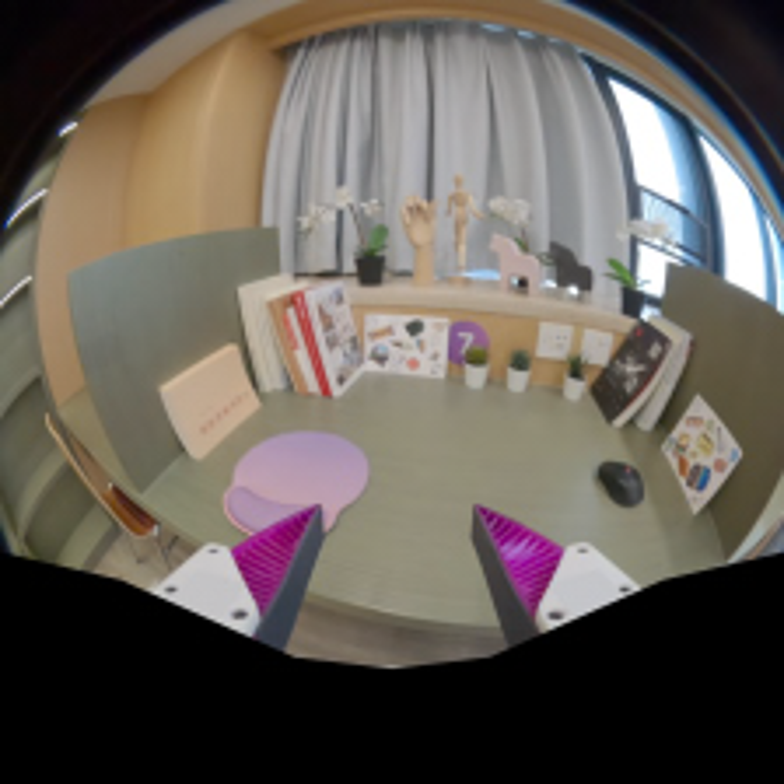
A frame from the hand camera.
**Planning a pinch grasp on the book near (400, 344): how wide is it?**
133 millimetres.

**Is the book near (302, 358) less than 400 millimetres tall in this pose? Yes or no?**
Yes.

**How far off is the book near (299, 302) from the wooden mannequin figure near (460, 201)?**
530 millimetres.

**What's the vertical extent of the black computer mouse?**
36 millimetres.

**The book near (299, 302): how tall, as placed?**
231 millimetres.

